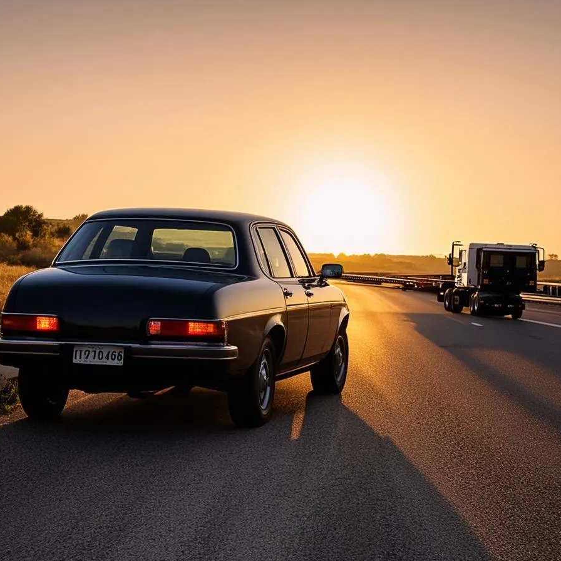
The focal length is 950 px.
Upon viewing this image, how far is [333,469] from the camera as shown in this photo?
6741 millimetres

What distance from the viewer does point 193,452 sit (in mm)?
7255

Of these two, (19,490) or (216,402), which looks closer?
(19,490)

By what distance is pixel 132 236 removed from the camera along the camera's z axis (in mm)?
8804

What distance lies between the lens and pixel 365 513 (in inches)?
219

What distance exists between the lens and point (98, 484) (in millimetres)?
6155

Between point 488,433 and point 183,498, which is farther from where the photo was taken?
point 488,433

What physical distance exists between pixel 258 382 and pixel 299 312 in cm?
132

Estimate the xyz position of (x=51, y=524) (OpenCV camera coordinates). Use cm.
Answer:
(-125, 134, 522)

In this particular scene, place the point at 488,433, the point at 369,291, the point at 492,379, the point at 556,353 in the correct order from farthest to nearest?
1. the point at 369,291
2. the point at 556,353
3. the point at 492,379
4. the point at 488,433

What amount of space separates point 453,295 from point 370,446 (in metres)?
27.0

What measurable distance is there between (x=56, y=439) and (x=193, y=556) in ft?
10.7

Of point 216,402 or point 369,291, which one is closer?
point 216,402

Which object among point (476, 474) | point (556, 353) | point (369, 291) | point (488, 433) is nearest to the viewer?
point (476, 474)

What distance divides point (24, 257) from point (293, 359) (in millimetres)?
36048

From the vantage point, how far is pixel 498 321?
2816cm

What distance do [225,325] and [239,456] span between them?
100 centimetres

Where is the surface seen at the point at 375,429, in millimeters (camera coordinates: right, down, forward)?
(840, 1322, 8442)

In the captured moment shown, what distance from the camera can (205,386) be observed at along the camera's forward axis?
297 inches

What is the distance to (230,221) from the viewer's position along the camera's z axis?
28.4 ft

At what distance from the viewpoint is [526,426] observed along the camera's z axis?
8.87m

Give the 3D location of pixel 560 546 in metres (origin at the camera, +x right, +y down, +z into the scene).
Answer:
(1.47, 1.40, 5.02)

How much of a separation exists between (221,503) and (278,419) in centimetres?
320
